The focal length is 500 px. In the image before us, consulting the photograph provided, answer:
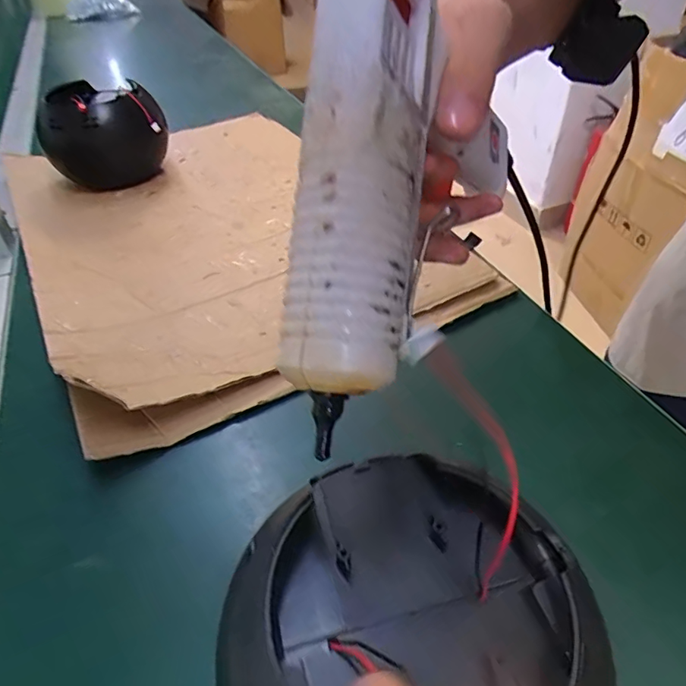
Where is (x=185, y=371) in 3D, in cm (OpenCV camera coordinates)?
(-10.7, 1.9, 34.4)

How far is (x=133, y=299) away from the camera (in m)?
0.411

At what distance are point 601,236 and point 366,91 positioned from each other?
139.6cm

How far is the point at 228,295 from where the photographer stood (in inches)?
16.41

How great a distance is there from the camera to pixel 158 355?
360 millimetres

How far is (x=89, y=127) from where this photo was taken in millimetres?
505

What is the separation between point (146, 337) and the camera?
1.240 ft

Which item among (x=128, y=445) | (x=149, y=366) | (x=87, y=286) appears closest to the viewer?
(x=128, y=445)

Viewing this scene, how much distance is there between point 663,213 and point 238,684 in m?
1.346

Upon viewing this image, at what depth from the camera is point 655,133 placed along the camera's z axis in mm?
1142

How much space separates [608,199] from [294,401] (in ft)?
4.122

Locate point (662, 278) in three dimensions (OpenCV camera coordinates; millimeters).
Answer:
(282, -56, 444)

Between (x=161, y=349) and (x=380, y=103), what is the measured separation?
269 millimetres

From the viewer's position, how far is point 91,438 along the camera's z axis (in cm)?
30.0

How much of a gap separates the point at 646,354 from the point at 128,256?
48.5 centimetres

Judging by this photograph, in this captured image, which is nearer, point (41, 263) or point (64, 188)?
point (41, 263)

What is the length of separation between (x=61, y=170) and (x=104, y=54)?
47.56 inches

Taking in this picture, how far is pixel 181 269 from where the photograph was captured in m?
0.437

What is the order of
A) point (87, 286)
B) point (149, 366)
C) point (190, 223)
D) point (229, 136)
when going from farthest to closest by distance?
1. point (229, 136)
2. point (190, 223)
3. point (87, 286)
4. point (149, 366)

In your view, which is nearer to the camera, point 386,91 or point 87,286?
point 386,91

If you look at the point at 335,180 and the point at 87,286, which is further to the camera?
the point at 87,286

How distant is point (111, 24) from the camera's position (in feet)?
4.239

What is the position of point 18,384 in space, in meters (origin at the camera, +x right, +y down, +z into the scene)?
(-0.233, 0.030, 0.362)
